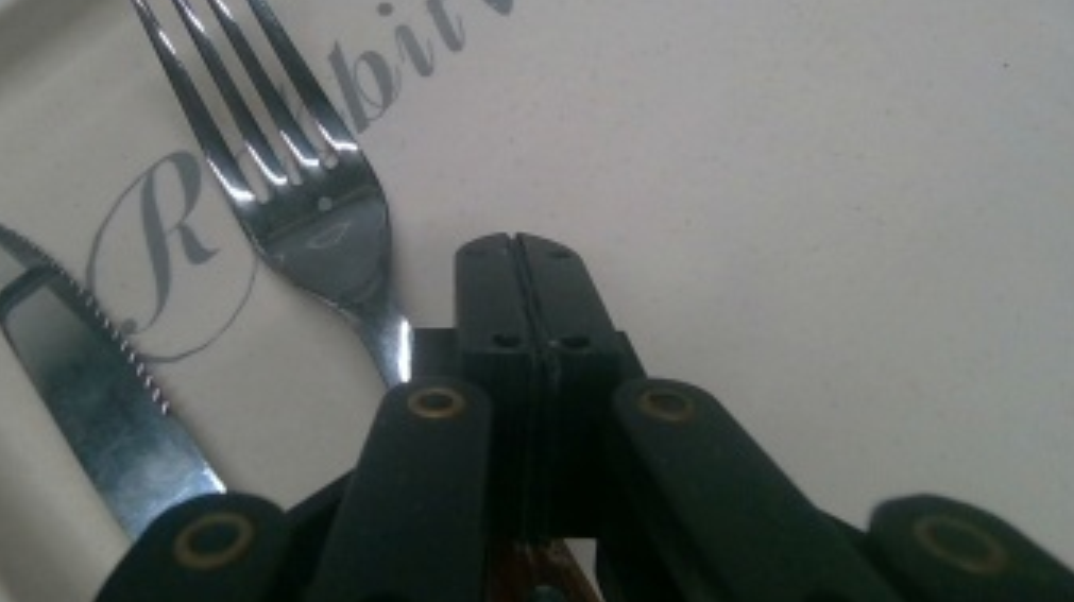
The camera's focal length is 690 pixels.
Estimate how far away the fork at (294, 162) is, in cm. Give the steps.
Real size ≈ 2.5 cm
Endpoints: (226, 198), (351, 133)
Apparent size = √((351 - 226)² + (198 - 133)²) = 141 px
Depth = focal length · real size / apparent size = 690 · 2.5 / 141 = 12.2 cm
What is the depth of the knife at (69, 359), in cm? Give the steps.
Real size ≈ 1.6 cm
Endpoints: (32, 384), (117, 328)
Apparent size = √((117 - 32)² + (384 - 328)²) = 102 px
Depth = focal length · real size / apparent size = 690 · 1.6 / 102 = 10.8 cm
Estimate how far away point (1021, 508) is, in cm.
10.9
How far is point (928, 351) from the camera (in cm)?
11.6
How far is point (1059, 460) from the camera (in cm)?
11.1
